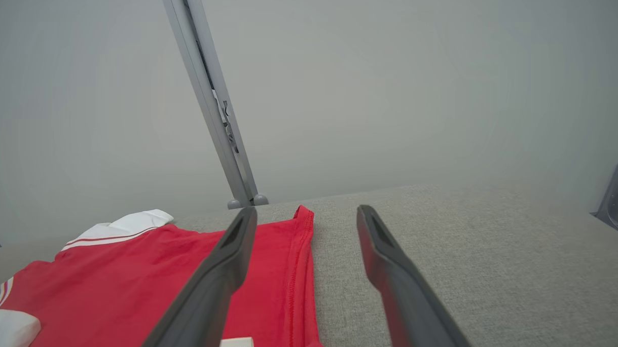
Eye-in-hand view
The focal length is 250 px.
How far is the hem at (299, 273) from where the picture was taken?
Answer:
22 centimetres
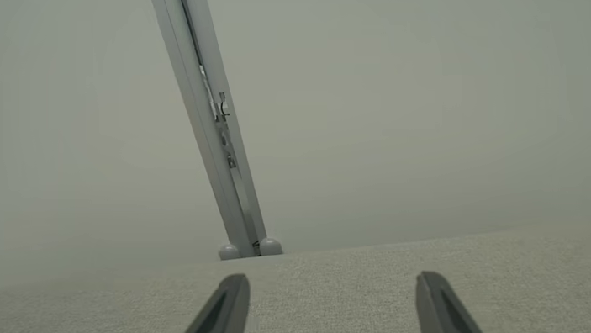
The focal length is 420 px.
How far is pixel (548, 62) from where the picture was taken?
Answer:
59 centimetres
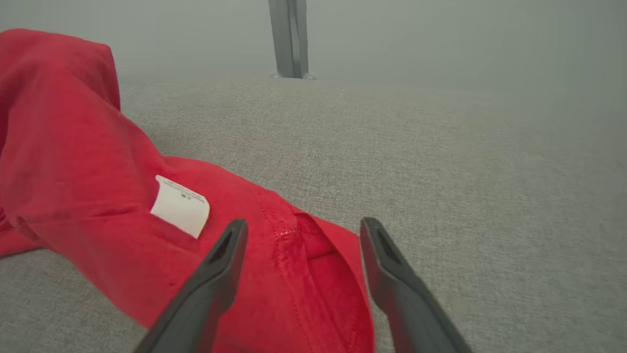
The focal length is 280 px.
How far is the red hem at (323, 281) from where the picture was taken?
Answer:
14 centimetres
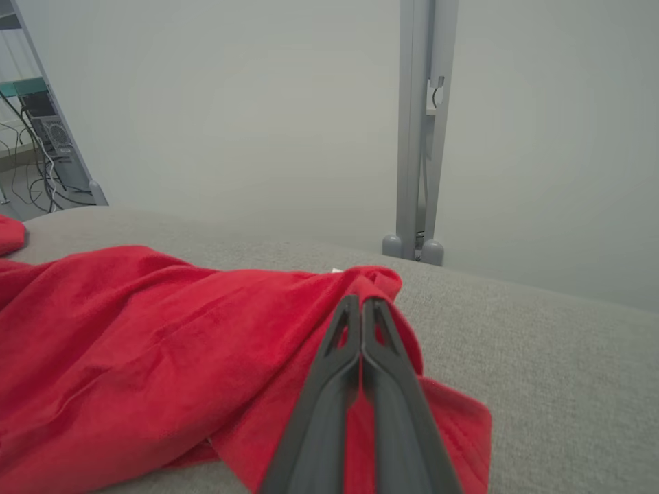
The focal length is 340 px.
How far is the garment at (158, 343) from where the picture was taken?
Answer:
17 centimetres
